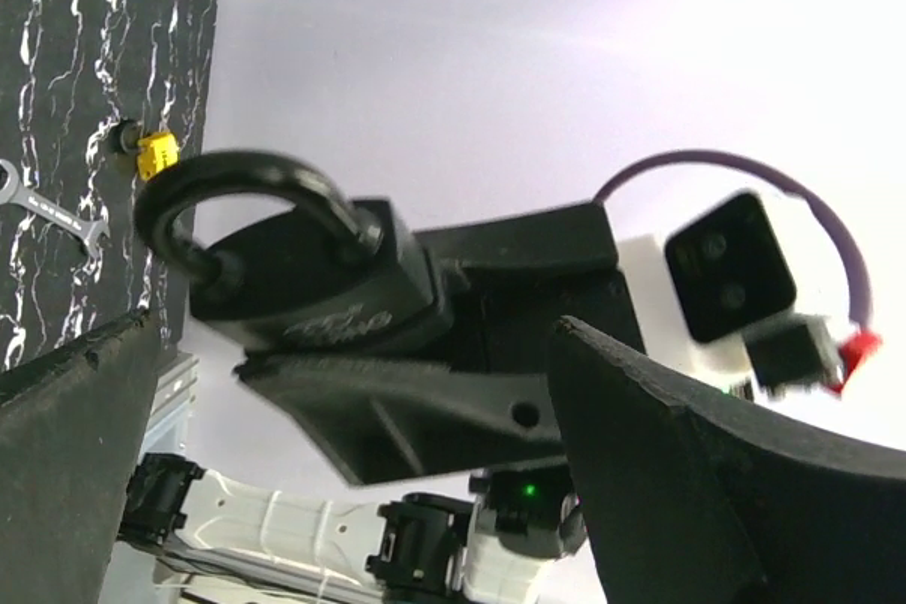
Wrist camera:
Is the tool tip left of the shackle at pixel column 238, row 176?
no
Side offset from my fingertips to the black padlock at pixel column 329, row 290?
0.4 centimeters left
